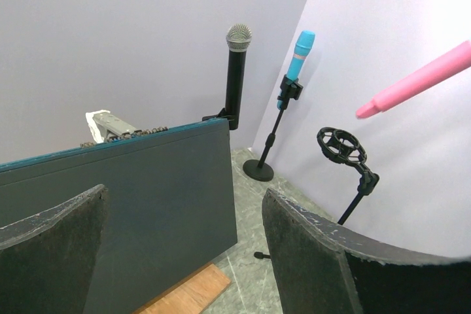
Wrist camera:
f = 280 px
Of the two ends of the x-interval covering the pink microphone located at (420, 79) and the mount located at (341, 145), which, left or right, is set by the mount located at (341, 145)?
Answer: left
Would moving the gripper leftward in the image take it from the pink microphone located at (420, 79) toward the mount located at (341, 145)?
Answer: yes
